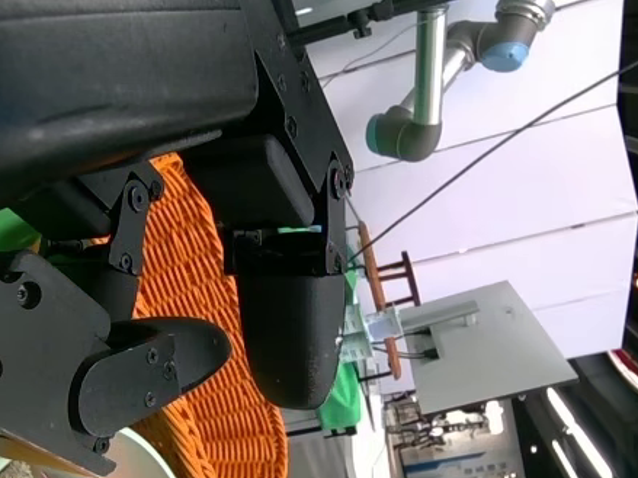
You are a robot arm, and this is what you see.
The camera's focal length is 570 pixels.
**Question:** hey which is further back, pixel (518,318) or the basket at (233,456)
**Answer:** pixel (518,318)

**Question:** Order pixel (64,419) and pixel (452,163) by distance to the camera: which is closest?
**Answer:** pixel (64,419)

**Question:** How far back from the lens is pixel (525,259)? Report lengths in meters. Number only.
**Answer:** 2.08

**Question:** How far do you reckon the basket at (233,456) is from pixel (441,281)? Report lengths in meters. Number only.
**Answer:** 1.72

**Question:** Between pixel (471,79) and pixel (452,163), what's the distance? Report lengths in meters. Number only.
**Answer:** 0.27

